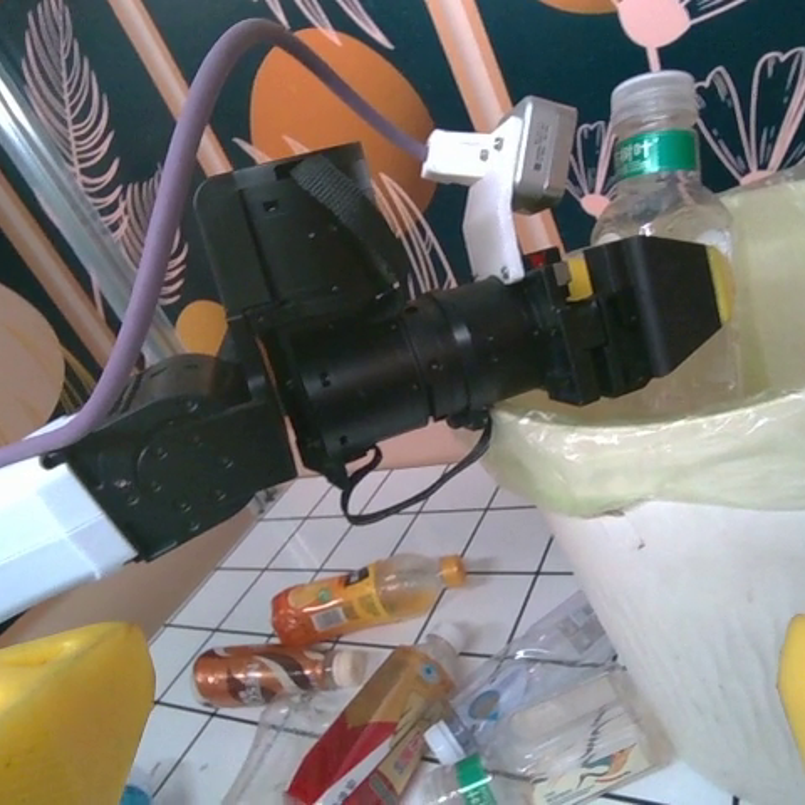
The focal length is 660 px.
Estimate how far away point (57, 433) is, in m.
0.23
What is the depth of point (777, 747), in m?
0.35
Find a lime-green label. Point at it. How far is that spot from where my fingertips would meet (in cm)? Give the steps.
Where the fingertips would meet: pixel (463, 654), depth ≈ 9.3 cm
Lime-green label: pixel (656, 151), depth ≈ 31.2 cm
Forward = object depth - fingertip depth = 31.2 - 9.3 = 21.9 cm
Right of the fingertips ≈ 9.6 cm
Down from the fingertips ≈ -15.6 cm
Distance = √(forward² + right² + down²) = √(21.9² + 9.6² + (-15.6)²) = 28.6 cm
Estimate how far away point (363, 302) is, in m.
0.26
